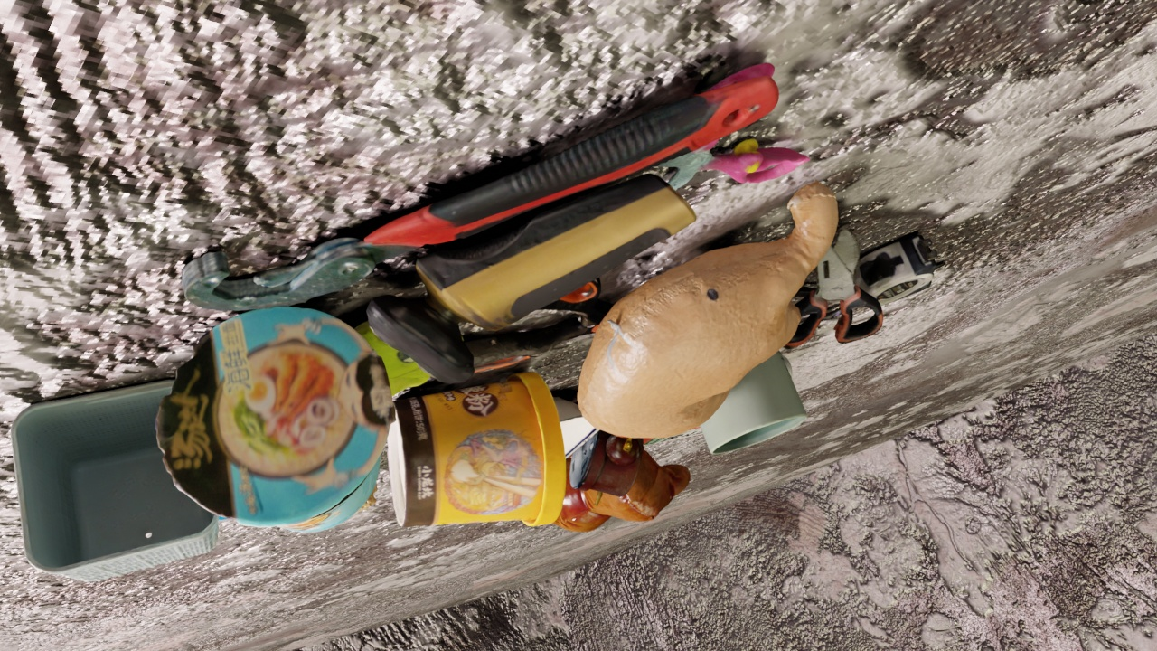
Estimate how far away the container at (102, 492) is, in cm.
48.3
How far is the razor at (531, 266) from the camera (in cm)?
41.1
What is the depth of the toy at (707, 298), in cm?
53.4
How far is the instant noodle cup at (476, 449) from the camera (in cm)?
62.9
